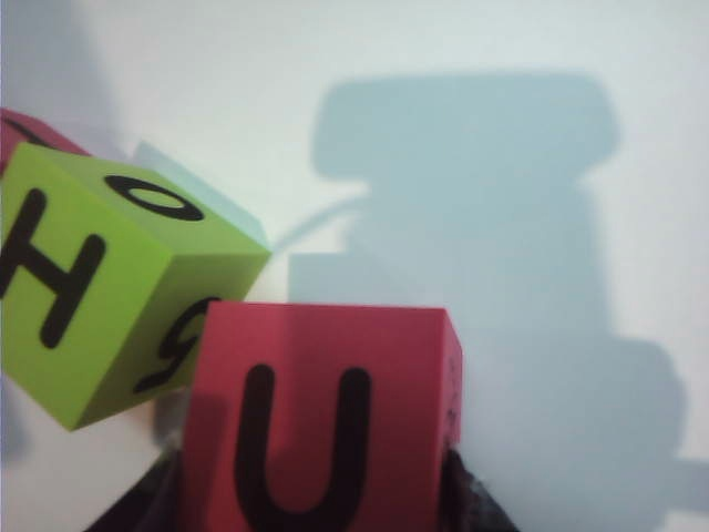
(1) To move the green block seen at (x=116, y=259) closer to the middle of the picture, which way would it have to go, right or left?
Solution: right
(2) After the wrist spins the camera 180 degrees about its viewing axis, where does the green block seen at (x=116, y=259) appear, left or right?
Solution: right
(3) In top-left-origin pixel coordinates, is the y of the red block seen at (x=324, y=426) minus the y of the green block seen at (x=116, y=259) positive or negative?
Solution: positive
